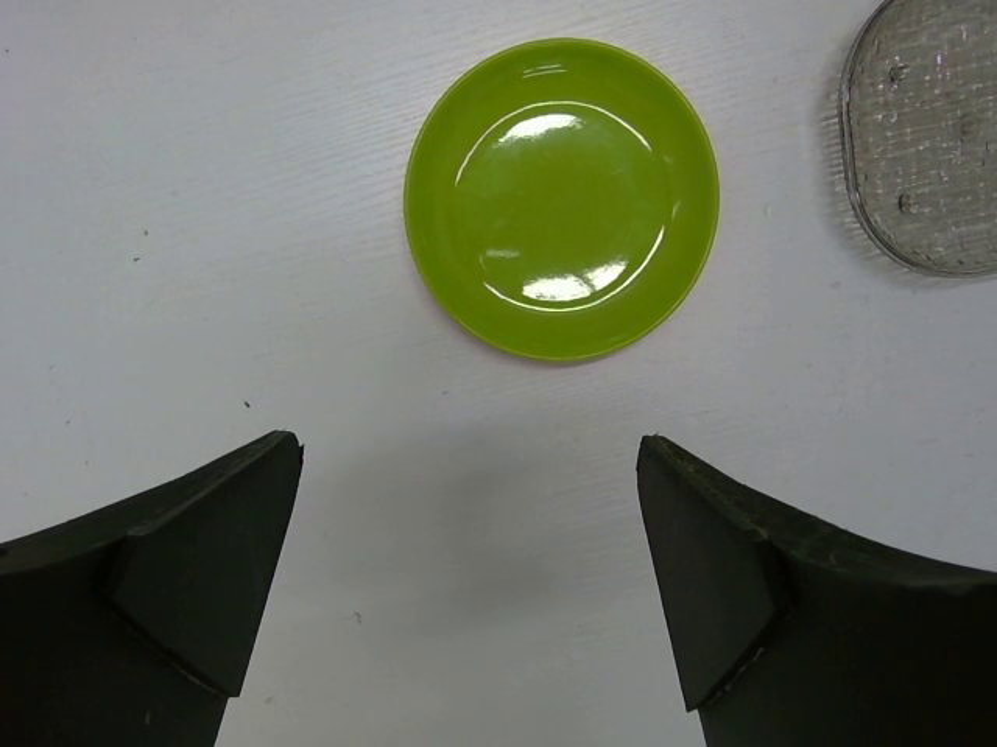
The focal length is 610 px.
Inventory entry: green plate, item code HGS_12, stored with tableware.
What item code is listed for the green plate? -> HGS_12
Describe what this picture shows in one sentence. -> A shiny green plate sits on a white surface, with a clear ridged dish partly in view at the upper right and two dark gripper fingers at the bottom.
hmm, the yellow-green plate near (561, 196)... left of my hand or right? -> Right.
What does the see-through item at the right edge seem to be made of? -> Clear glass or plastic
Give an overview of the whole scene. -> The camera looks down at a pale surface dotted with a few small dark specks. A round, glossy green plate lies near the top middle, and a transparent textured dish is cut off by the right edge. Two dark gripper fingers reach in from the lower corners, with nothing held between them.
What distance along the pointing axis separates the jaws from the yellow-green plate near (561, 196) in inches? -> 7.3 inches.
